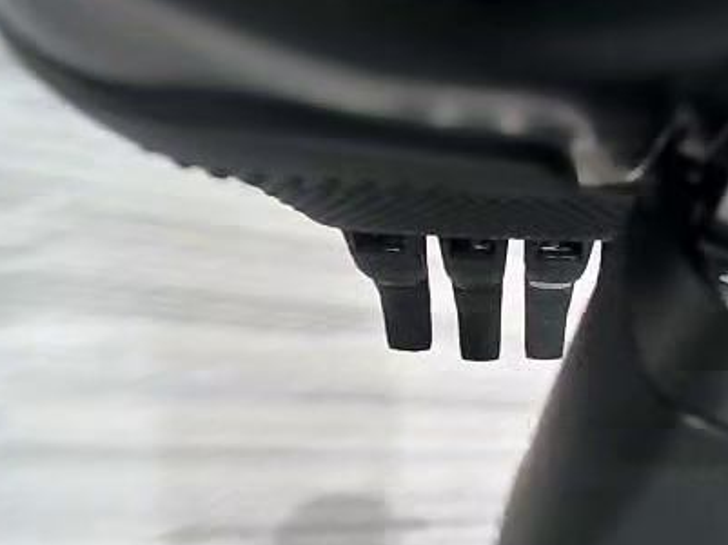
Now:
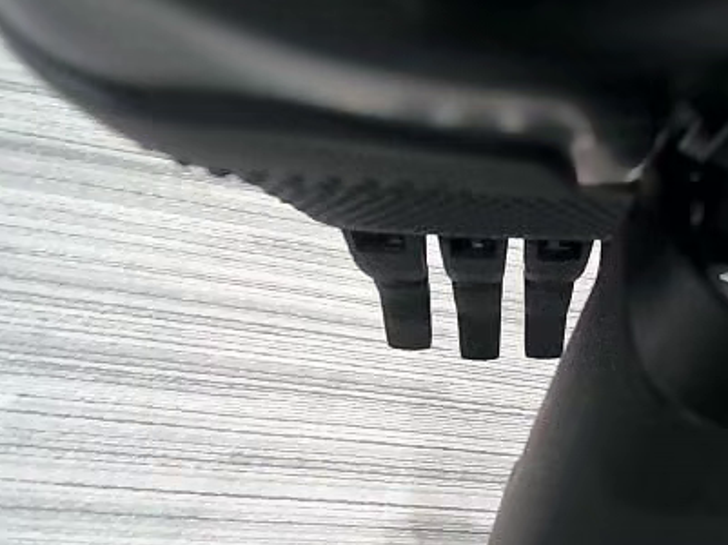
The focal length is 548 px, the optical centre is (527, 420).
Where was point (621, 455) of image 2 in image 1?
on the gripper
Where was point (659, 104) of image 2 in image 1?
on the gripper
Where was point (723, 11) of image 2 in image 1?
on the gripper
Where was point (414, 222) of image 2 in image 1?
on the gripper
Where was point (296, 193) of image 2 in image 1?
on the gripper
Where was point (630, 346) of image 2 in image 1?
on the gripper
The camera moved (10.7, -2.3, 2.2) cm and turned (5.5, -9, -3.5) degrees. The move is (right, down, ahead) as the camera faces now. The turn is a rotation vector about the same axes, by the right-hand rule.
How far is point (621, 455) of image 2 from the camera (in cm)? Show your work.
Same point in image 1: it moves with the camera, so can't triangulate
Depth ≈ 6.0 cm
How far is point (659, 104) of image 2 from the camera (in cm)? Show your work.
Same point in image 1: it moves with the camera, so can't triangulate
Depth ≈ 4.7 cm
